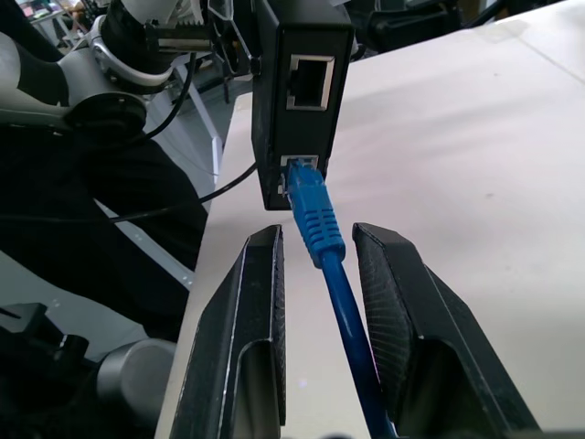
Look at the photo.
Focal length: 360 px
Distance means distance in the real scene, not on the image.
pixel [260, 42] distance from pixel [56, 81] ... 22 cm
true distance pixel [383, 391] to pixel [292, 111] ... 8 cm
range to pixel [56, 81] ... 26 cm
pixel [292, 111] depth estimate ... 12 cm
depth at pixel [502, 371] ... 6 cm
